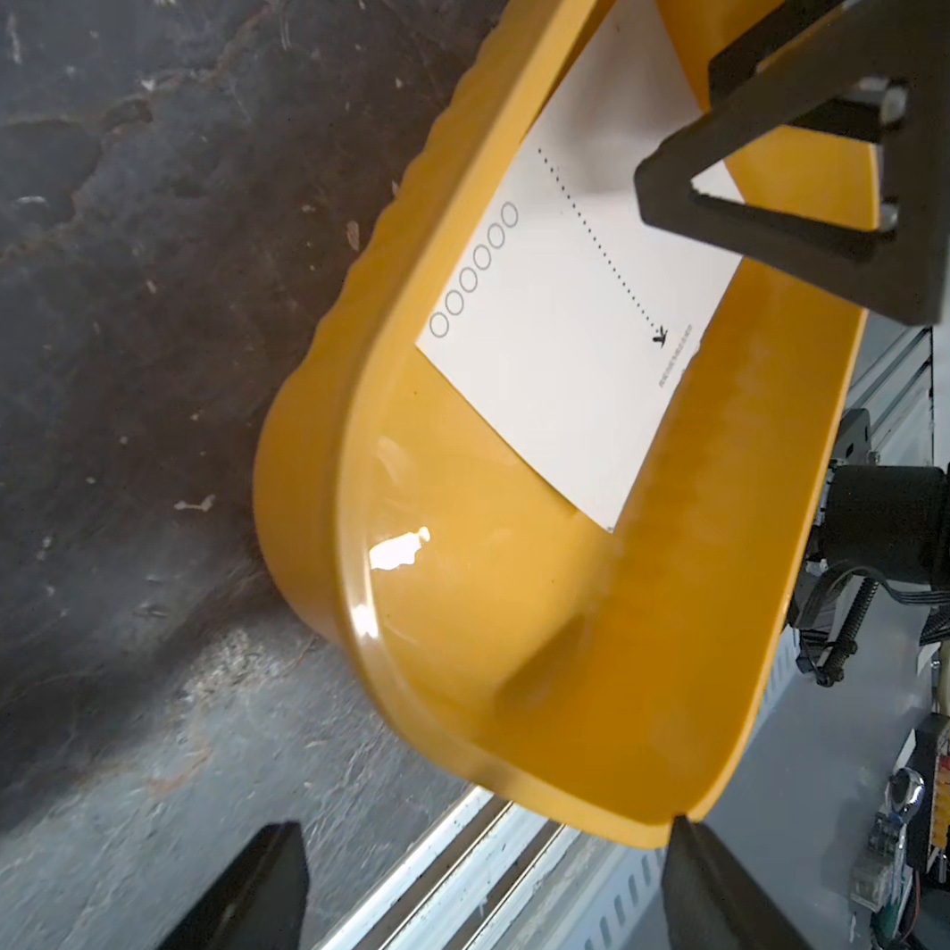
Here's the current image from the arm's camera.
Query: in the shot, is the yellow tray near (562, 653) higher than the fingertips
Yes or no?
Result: yes
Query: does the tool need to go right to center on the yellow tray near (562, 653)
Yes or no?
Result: yes
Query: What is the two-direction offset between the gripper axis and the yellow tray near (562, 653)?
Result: right: 29 millimeters, down: 43 millimeters
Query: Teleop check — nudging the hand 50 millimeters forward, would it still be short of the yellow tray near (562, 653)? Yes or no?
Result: yes
